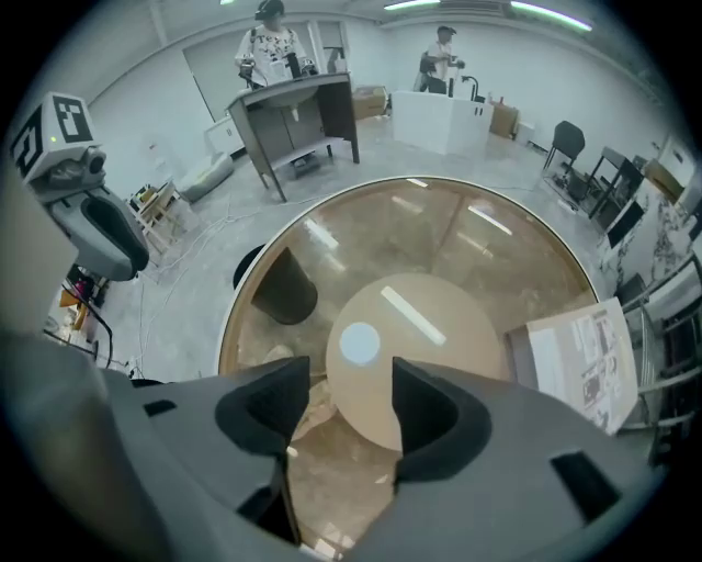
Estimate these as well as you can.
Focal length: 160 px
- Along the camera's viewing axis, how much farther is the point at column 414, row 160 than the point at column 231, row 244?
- 26.1cm
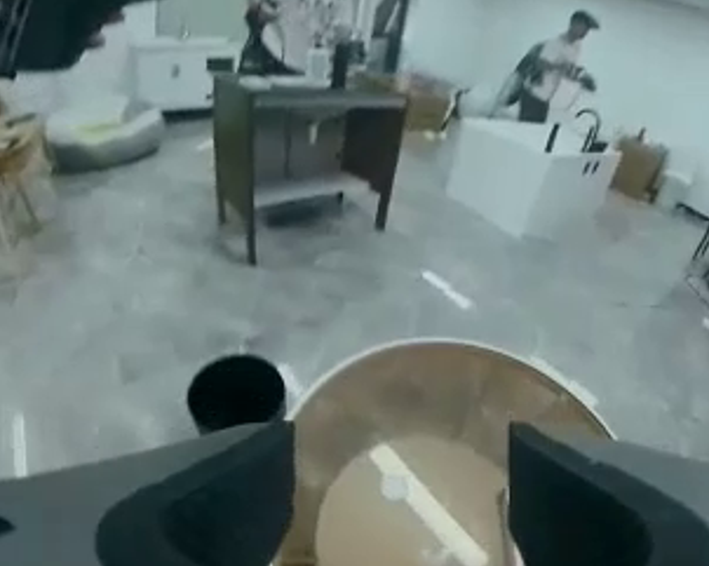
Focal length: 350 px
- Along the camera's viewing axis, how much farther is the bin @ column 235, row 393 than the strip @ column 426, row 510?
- 26.1cm
